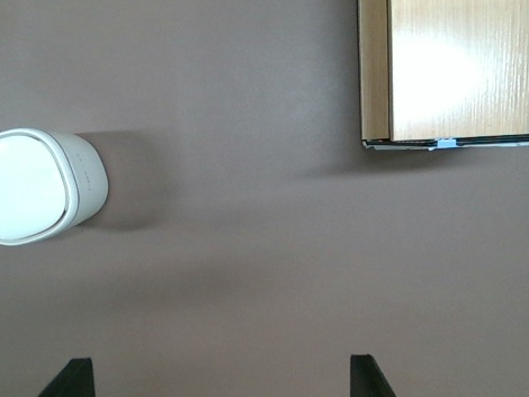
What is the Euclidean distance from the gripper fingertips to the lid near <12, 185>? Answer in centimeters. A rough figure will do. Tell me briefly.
That's about 44cm.

